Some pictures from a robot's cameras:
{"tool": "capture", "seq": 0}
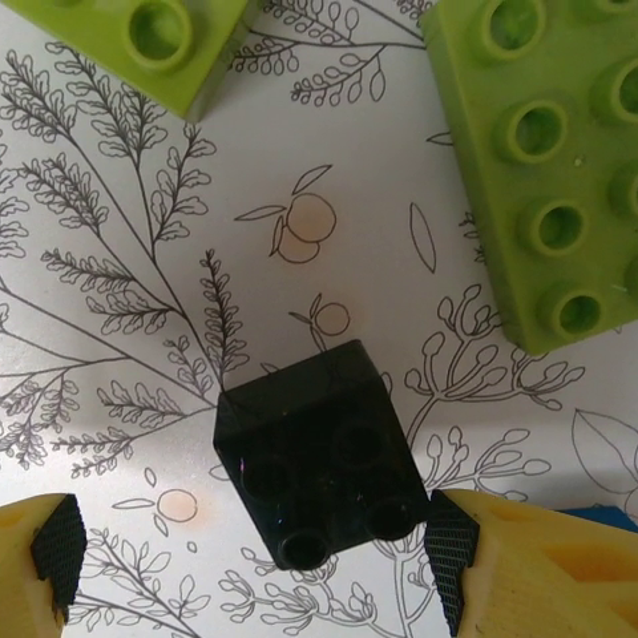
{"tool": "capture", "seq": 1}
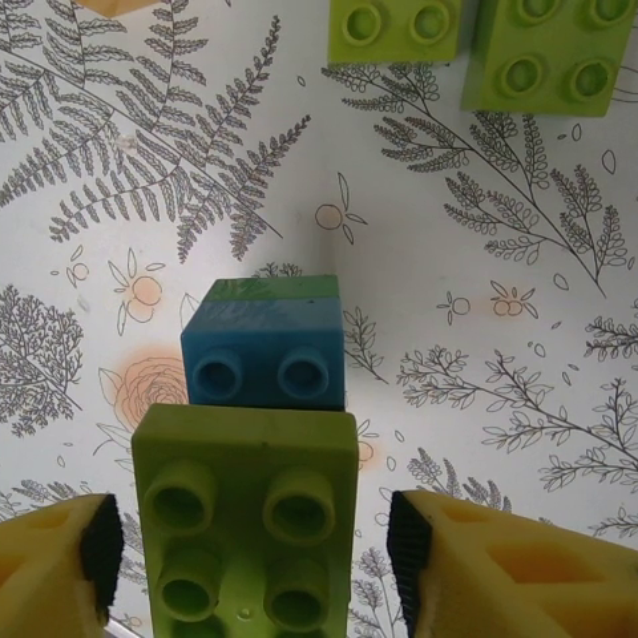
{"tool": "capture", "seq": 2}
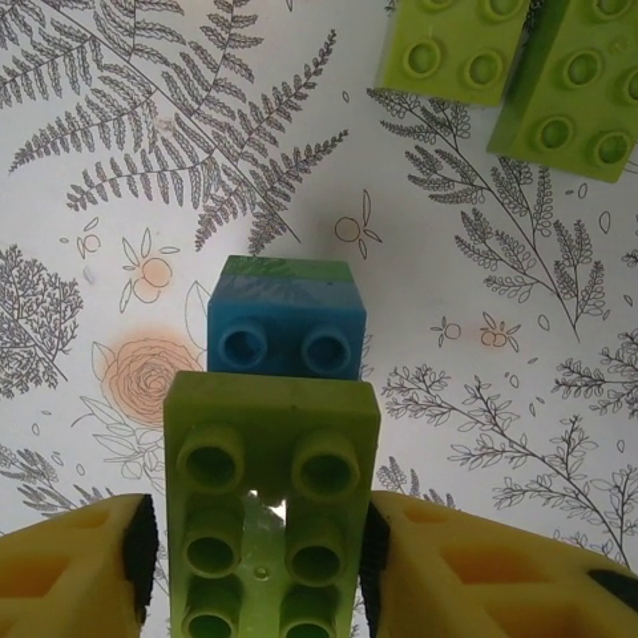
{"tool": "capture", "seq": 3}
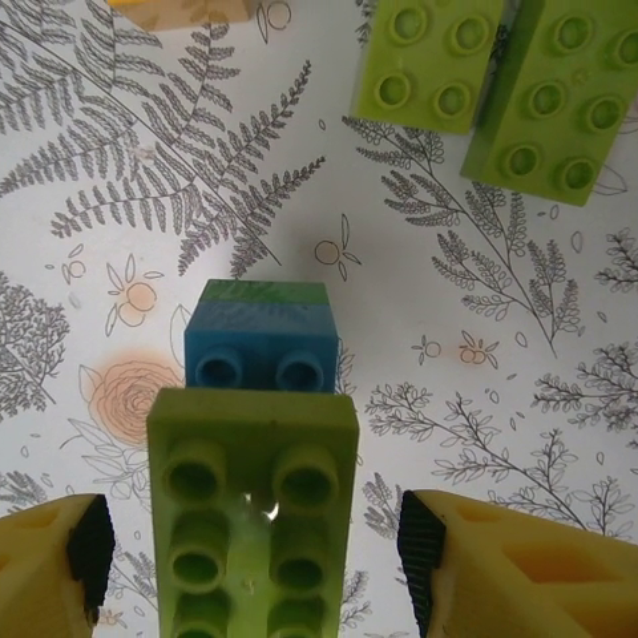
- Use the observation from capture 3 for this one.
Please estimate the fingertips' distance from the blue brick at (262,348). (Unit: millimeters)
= 33
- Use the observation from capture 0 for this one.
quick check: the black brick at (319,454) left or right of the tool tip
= right
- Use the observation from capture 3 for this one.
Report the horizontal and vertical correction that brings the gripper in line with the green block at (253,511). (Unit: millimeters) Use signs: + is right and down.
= (-1, -6)
